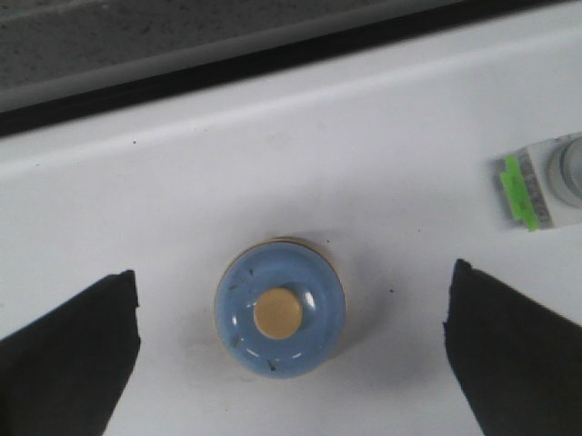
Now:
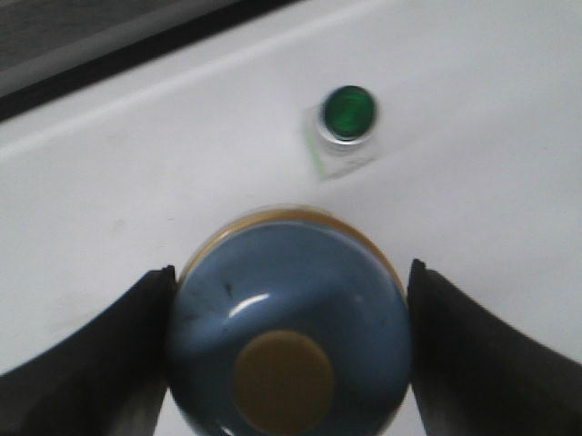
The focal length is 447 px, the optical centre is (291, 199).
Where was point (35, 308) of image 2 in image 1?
[183, 316]
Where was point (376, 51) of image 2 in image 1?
out of view
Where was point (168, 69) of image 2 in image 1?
[368, 78]
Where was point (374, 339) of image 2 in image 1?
moved
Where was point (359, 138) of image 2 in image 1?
out of view
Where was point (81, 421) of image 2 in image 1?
on the gripper
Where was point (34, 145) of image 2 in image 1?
[211, 135]
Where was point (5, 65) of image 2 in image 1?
[225, 44]
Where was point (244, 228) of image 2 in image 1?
moved
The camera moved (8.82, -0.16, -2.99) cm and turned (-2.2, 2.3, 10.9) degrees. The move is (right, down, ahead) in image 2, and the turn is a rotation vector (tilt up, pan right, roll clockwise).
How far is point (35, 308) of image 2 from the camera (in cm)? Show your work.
Match in image 1: (183, 316)
Lens distortion: small
Without the rotation = (183, 316) rotated by (2.2, -2.3, -10.9) degrees = (188, 319)
Parallax in x = 188 - 35 = 153 px
Pixels from centre = 188 - 291 = -103 px
Depth = (focal length × move right - pixels from centre × move ahead) / parallax = (447 × 8.82 - (-103) × (-2.99)) / 153 = (3942.54 - 307.97) / 153 = 3634.57 / 153 = 23.8 cm
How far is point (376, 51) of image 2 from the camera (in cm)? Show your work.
Match in image 1: out of view, so can't triangulate
Estimated depth ≈ 26.3 cm
